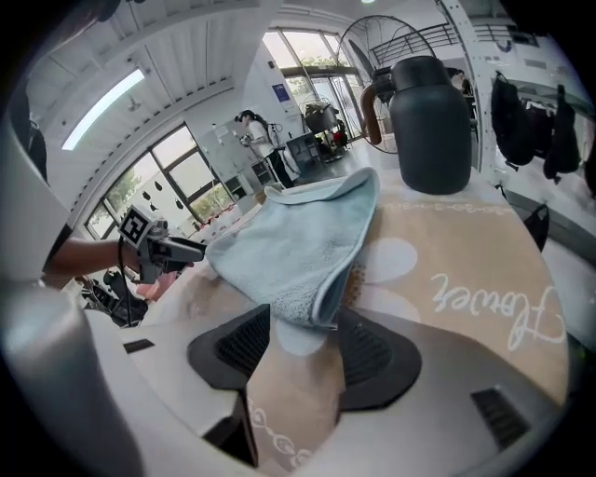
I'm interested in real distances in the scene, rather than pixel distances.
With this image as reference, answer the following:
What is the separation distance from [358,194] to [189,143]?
148.78 inches

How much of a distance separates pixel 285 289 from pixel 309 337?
0.05m

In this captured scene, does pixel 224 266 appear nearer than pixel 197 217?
Yes

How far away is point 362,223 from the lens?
0.549ft

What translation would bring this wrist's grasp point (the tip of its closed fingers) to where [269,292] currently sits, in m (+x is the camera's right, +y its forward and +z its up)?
(-0.025, 0.030, -0.004)

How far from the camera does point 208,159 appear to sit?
81.01 inches

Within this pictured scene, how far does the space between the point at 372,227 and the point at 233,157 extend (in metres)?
2.84

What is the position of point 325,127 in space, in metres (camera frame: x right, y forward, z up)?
(0.593, 2.814, 2.597)

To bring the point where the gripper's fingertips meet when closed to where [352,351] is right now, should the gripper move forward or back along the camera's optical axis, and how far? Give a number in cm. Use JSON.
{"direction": "back", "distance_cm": 3.8}

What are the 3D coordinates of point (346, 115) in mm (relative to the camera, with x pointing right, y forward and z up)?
(1506, 3608, 3917)

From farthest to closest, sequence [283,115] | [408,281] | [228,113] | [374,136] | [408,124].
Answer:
[283,115] → [228,113] → [374,136] → [408,124] → [408,281]

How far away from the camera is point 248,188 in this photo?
2523 millimetres

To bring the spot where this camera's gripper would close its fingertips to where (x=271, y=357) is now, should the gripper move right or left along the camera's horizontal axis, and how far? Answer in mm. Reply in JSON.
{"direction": "left", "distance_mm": 20}

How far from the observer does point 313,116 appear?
2.61m

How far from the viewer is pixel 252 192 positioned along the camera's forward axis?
2.55 m

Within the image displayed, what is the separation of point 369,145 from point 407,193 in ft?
12.58

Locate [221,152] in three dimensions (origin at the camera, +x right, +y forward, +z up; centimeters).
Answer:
(-142.2, 210.5, 151.4)

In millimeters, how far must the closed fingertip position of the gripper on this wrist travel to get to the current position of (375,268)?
98

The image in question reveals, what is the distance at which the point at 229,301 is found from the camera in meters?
0.18

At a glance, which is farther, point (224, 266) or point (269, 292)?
point (224, 266)

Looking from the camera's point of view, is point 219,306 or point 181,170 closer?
point 219,306

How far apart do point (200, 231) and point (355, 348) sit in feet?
10.79

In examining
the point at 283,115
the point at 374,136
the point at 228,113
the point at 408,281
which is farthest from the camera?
the point at 283,115

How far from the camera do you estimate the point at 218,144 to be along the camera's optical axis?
6.668ft

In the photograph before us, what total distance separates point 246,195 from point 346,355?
2.93 meters

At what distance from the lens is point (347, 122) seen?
3.70 metres

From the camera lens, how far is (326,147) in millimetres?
3206
